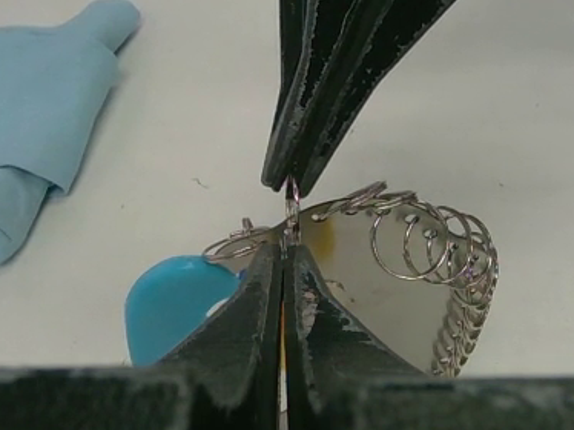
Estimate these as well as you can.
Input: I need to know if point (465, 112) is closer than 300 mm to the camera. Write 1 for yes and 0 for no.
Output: 0
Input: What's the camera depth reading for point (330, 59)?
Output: Roughly 134 mm from the viewpoint.
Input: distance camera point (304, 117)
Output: Around 144 mm.
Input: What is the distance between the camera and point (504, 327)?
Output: I'd estimate 301 mm.
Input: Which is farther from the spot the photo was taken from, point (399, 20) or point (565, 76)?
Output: Point (565, 76), by depth.
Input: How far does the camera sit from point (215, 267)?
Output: Roughly 180 mm.
